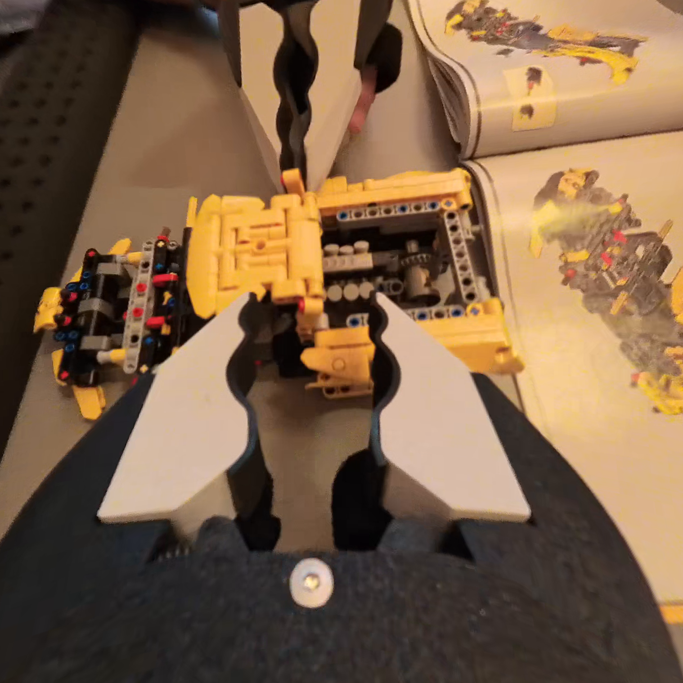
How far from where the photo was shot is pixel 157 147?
282 millimetres

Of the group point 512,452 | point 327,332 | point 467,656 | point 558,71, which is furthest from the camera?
point 558,71

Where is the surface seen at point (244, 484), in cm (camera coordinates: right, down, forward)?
(-1.9, 2.8, 7.1)

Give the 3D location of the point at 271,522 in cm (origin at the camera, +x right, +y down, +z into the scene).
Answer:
(-3.6, 9.1, 18.3)

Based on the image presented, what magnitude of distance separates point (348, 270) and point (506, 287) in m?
0.095

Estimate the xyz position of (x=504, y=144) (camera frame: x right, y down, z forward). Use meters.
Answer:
(0.106, -0.130, 0.242)

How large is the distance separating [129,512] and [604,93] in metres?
0.319

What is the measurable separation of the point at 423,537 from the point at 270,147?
189 mm

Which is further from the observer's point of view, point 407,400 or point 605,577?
point 407,400

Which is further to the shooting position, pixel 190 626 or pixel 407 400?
pixel 407 400

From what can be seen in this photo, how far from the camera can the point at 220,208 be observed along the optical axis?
17.2cm

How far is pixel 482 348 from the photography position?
16.5cm

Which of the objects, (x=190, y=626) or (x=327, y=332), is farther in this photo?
(x=327, y=332)

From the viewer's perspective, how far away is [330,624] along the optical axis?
0.047 m

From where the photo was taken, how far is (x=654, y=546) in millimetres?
174

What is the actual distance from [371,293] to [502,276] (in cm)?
12.0

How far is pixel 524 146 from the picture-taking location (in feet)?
0.808

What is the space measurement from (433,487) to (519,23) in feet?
1.311

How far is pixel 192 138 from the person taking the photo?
0.284m

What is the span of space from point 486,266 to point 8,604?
0.245 m

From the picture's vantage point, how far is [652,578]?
0.558 feet

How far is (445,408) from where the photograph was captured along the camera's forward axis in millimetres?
84

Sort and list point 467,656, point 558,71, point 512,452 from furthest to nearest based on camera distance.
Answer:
point 558,71
point 512,452
point 467,656
